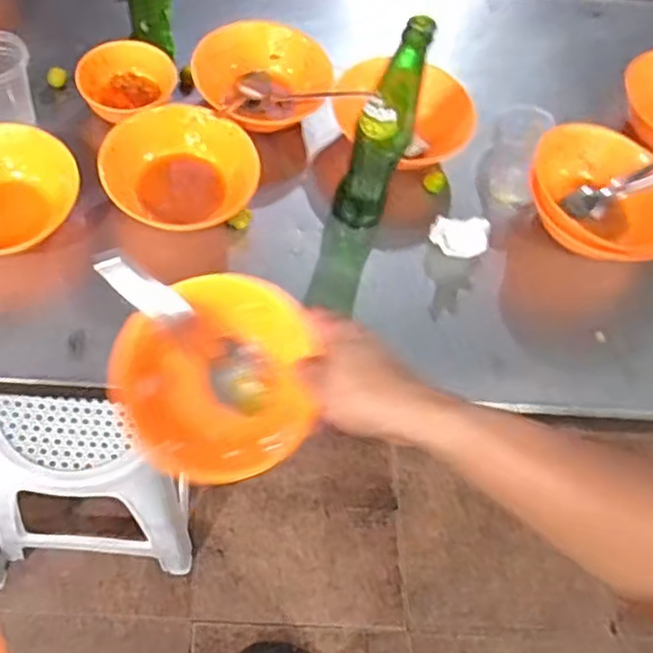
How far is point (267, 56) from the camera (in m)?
0.75
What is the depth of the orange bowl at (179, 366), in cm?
53.8
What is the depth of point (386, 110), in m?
0.61
